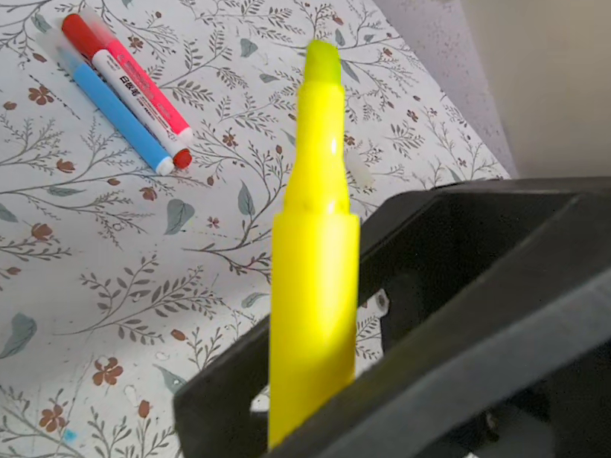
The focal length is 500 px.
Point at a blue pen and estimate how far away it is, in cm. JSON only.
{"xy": [149, 149], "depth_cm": 36.8}
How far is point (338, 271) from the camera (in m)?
0.083
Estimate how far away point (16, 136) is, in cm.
33.4
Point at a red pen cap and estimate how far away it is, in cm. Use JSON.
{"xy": [80, 34], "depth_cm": 38.9}
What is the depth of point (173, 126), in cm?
38.7
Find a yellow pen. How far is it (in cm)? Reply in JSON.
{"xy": [318, 230], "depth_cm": 8.1}
